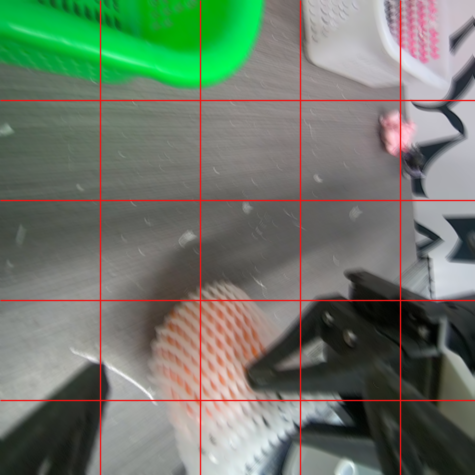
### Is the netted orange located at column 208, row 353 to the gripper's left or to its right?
That's left.

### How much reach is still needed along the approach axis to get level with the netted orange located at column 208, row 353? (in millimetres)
52 mm more.

